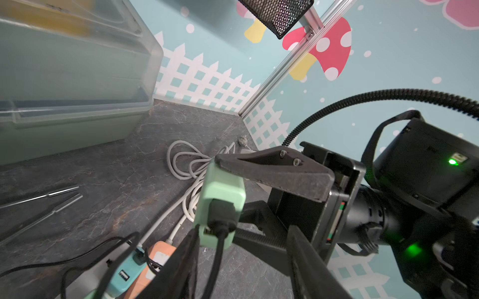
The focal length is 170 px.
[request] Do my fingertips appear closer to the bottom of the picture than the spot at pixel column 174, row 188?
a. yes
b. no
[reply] a.
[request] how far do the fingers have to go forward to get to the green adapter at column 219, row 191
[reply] 0.6 inches
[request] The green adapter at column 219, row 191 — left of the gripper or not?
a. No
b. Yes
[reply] b.
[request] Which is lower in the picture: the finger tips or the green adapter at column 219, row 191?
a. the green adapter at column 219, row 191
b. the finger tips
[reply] b.
